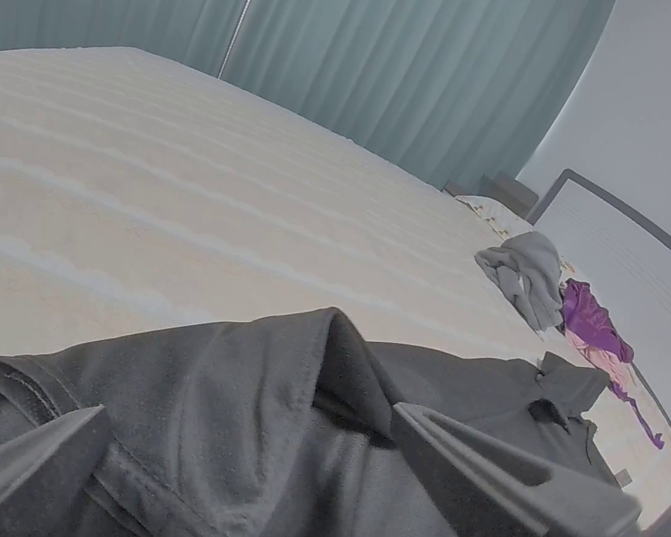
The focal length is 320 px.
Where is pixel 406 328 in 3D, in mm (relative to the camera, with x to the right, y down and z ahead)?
(63, 51, 279)

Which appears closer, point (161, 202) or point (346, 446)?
point (346, 446)

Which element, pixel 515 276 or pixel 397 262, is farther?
pixel 515 276

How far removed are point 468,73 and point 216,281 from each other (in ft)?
5.649

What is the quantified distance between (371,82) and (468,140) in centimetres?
63.2

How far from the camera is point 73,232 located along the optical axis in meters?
0.144

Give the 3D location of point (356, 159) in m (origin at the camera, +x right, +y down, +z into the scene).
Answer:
(0.064, -0.298, 0.867)

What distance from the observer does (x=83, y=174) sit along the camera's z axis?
18.6 cm

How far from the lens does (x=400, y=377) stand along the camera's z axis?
0.193 m

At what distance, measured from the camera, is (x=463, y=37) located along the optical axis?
4.255 feet

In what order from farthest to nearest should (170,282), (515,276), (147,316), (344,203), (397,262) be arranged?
(515,276)
(344,203)
(397,262)
(170,282)
(147,316)

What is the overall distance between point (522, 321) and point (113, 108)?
0.689 m

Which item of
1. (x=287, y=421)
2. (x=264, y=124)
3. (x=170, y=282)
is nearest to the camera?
(x=287, y=421)

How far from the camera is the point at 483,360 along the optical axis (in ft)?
0.973

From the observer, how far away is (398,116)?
148.6cm

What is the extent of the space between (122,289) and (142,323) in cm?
2.4

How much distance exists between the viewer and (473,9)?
122.1cm

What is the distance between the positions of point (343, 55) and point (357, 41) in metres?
0.093

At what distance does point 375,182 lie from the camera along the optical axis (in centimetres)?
71.7

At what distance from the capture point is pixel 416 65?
1.348 meters

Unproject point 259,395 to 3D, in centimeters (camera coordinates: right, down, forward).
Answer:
(-2.4, 4.4, 10.2)

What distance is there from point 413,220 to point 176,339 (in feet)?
1.827
